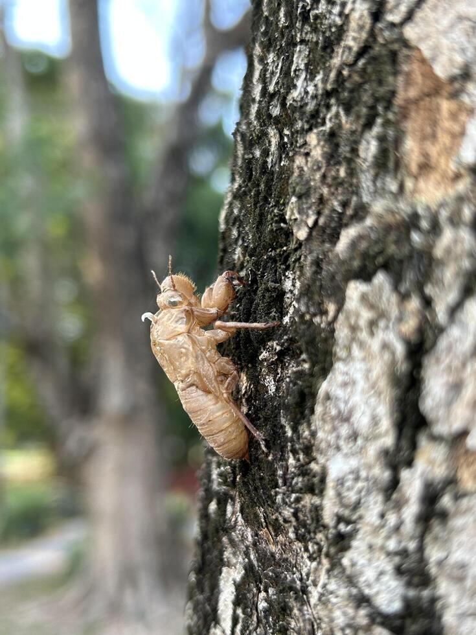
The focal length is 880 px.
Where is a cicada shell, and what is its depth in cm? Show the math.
Pixel: (203, 357)
Edge pixels: (170, 262), (228, 458)
Size in pixels = √((228 - 170)² + (458 - 262)²) = 204 px
Real size ≈ 2.9 cm
Depth = focal length · real size / size in pixels = 880 · 2.9 / 204 = 12.5 cm
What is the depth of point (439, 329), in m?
0.083
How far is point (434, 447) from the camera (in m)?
0.083
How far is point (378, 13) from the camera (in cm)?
8.9
